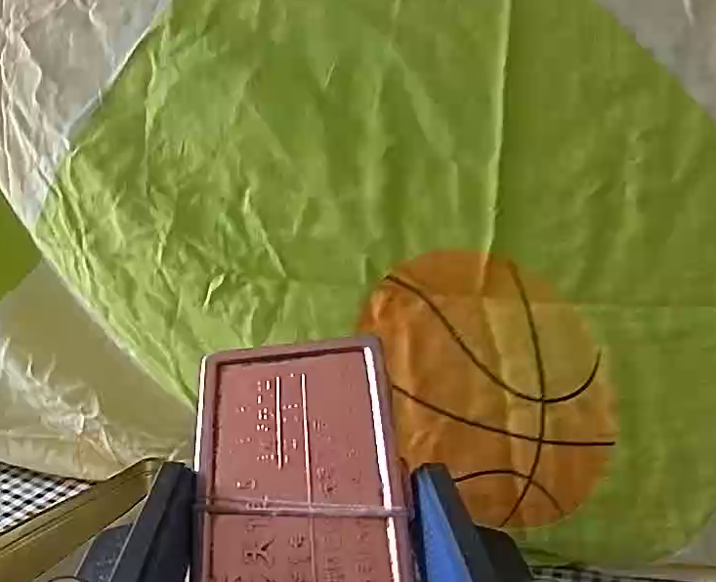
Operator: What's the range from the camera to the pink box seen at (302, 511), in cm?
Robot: 10.7
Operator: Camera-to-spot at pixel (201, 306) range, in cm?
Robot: 34.4
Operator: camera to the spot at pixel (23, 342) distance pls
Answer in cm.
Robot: 40.1
